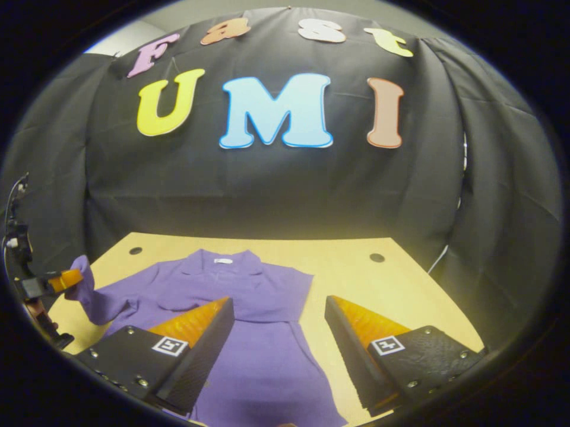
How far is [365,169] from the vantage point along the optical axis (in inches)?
23.05

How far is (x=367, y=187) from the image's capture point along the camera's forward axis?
61.4cm

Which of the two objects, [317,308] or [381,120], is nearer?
[317,308]

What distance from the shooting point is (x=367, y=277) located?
1.473 ft

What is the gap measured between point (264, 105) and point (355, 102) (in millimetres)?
294

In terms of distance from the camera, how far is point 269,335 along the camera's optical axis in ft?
0.882

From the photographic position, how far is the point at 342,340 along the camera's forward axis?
8.9 centimetres

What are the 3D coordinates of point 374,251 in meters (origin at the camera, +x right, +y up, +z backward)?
(0.302, -0.141, -0.579)

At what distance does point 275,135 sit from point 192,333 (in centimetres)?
57.2

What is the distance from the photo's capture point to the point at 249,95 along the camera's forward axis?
0.489 metres

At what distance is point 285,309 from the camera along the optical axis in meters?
0.336

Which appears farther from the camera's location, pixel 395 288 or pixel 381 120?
pixel 381 120

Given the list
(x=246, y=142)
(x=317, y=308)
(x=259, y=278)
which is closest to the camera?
(x=317, y=308)

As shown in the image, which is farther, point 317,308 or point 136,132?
point 136,132

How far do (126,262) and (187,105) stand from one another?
2.081ft

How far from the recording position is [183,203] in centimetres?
62.0

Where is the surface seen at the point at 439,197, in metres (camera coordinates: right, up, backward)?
(0.586, 0.073, -0.551)

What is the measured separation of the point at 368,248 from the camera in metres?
0.598

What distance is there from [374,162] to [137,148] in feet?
2.906

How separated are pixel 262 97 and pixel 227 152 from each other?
9.09 inches

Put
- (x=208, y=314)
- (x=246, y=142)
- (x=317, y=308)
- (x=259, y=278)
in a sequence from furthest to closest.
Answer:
(x=246, y=142), (x=259, y=278), (x=317, y=308), (x=208, y=314)

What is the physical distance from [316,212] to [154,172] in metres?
0.623

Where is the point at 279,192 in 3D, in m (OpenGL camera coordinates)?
(-0.016, 0.076, -0.606)
